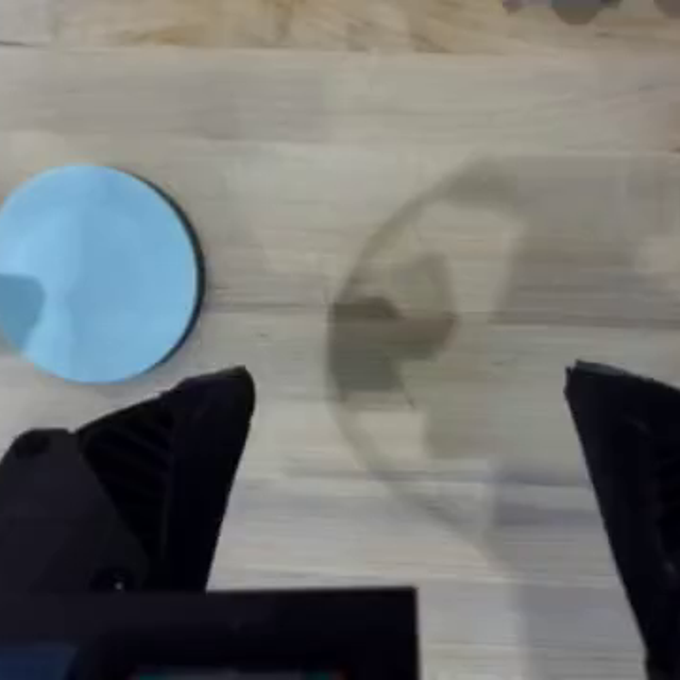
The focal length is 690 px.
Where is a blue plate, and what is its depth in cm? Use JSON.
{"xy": [91, 248], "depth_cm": 36.6}
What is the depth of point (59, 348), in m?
0.373
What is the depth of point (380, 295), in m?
0.368
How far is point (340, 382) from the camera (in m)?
0.375
